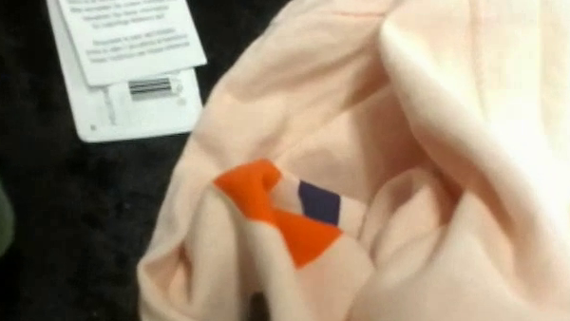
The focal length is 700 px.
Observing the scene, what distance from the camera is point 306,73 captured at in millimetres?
190

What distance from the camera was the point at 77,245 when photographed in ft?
0.555

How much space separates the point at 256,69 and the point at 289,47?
1.1cm

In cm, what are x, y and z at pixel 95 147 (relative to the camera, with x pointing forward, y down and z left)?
(17.6, -0.3, 4.6)

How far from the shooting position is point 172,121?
7.32 inches

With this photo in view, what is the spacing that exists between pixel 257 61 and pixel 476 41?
0.184 ft

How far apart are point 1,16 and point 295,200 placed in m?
0.082

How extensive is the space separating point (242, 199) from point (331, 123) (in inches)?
1.74

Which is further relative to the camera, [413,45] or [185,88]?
[185,88]

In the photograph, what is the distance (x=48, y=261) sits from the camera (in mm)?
166

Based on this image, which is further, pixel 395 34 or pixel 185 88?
pixel 185 88

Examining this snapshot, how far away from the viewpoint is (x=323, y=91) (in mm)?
192

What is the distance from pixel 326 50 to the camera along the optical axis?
0.619 feet

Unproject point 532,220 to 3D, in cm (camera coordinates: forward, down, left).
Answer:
(14.4, 1.3, -5.3)

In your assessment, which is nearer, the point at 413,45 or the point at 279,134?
the point at 413,45

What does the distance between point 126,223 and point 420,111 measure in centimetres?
7.7

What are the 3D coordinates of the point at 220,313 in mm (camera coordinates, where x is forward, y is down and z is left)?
(155, 34, 14)

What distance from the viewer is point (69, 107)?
176 mm

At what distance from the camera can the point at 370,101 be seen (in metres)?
0.192

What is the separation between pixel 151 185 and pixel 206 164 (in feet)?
0.048

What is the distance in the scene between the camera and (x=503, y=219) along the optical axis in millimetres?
147
